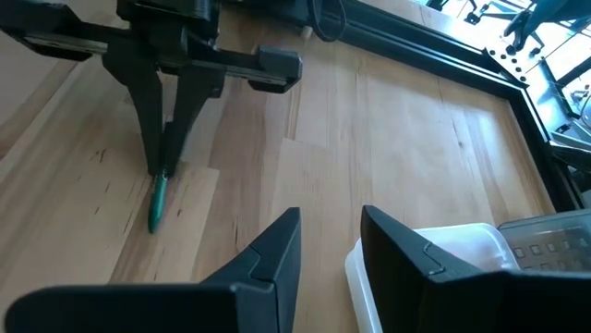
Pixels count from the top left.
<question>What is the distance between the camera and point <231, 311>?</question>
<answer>~3.6 cm</answer>
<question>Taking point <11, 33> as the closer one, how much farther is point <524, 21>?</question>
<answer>~229.1 cm</answer>
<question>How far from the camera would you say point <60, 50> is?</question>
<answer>~17.9 cm</answer>
